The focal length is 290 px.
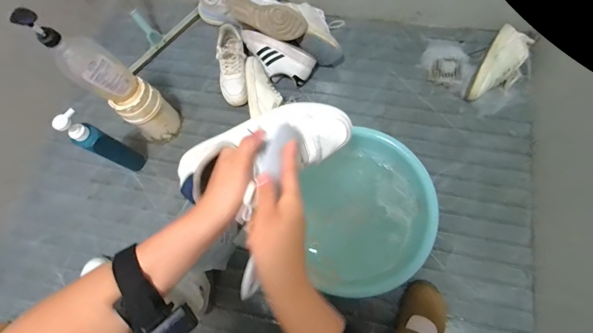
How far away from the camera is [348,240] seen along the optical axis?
2.458 feet

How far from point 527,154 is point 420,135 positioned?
259mm

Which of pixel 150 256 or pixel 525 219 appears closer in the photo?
pixel 150 256

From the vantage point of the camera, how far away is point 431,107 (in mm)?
848

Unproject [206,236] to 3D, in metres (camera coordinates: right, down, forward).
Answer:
(-0.097, 0.076, 0.316)

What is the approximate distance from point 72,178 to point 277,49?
71.6 centimetres

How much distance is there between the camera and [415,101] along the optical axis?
864 mm

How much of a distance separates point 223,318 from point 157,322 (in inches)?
19.49

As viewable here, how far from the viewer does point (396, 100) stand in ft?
2.867

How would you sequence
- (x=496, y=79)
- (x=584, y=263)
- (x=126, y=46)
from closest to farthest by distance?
(x=584, y=263) < (x=496, y=79) < (x=126, y=46)

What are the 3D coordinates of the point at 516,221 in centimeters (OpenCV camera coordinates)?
(54.1, 13.5, 72.0)

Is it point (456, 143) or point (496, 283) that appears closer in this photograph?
point (496, 283)

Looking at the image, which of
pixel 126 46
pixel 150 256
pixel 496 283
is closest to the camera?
pixel 150 256

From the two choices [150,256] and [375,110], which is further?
[375,110]

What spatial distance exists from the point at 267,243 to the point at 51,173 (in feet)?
2.940

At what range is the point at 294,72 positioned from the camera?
851 millimetres

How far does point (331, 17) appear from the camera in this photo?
95.9 centimetres

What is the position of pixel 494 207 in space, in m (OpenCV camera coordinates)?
(0.497, 0.102, 0.735)

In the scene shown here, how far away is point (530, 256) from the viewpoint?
702mm

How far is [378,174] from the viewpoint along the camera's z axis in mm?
745

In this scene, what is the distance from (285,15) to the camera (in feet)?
2.710

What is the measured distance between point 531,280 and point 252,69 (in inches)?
34.44

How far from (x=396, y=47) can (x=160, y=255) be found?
2.923ft
